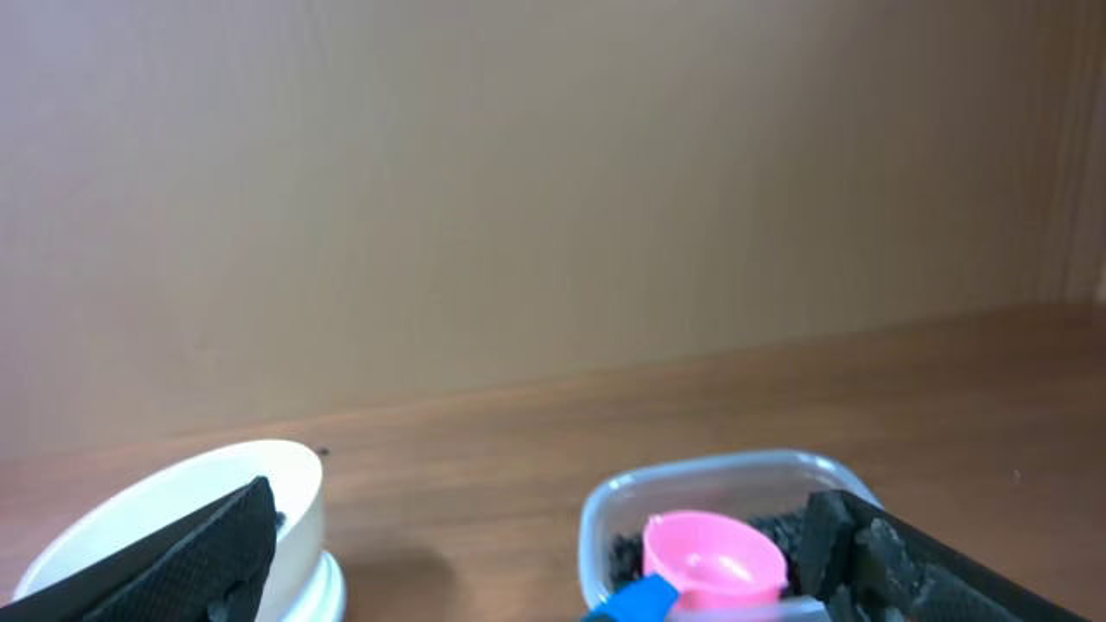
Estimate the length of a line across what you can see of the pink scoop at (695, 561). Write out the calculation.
Real span ≈ 7.5 cm
Endpoints: (643, 561), (785, 561)
Apparent span = 785 - 643 = 142 px
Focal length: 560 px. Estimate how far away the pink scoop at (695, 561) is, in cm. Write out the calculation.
Depth = focal length * real span / apparent span = 560 * 7.5 / 142 = 29.6 cm
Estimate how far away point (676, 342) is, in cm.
63.3
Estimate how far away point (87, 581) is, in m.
0.061
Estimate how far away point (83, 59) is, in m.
0.547
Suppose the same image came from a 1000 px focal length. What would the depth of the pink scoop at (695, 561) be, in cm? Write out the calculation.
Depth = focal length * real span / apparent span = 1000 * 7.5 / 142 = 52.8 cm
